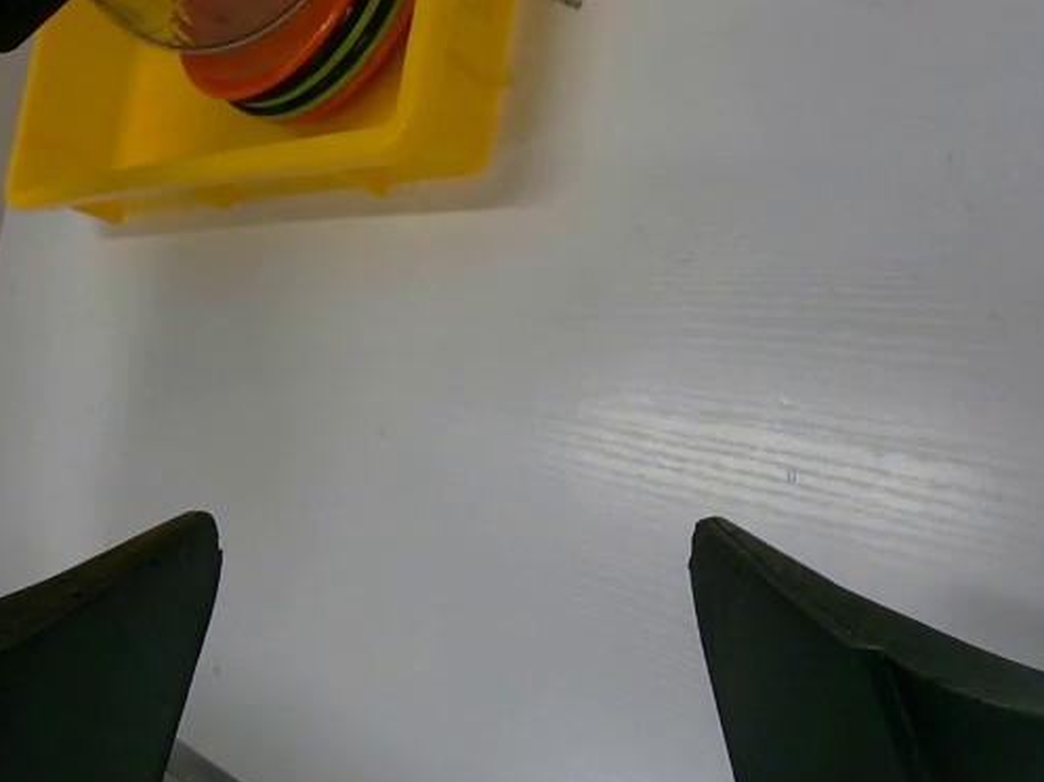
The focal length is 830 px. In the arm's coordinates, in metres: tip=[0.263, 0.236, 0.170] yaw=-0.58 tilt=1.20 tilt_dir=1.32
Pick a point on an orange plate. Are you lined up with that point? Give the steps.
Orange plate: at (242, 72)
Going straight down, the gripper lands at: (767, 567)
Offset right in the image: about -0.220 m
Offset up in the image: about 0.242 m
Image right, in the arm's axes = (cos(yaw), sin(yaw)) = (cos(-0.58), sin(-0.58)) = (0.836, -0.548)
Image up, in the arm's axes = (-sin(yaw), cos(yaw)) = (0.548, 0.836)
Move = offset right * image right + offset up * image up = -0.220 * (0.836, -0.548) + 0.242 * (0.548, 0.836) = (-0.051, 0.323) m
Goal = tip + move = (0.263, 0.236) + (-0.051, 0.323) = (0.212, 0.559) m
Distance to move = sqrt((-0.051)^2 + 0.323^2) = 0.327 m
Lined up (within 0.02 m)? 0.327 >= 0.02, so no
